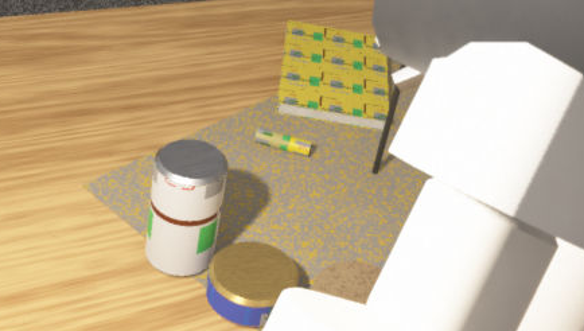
How far does the camera sit from the book at 333,77, in centimetres? Just the number. 123.1
In terms of distance to the camera, which is greater: the battery at 283,141 or the can at 185,206? battery
From the camera's point of view, is the surface at 147,241 more than 50 cm away? Yes or no? yes
I want to know how far the battery at 283,141 is from the book at 333,77. Give it in centimetres. Just the number. 16.2
Along the viewing direction, how far away is the surface at 174,207, in centimetres? Just the number. 88.4
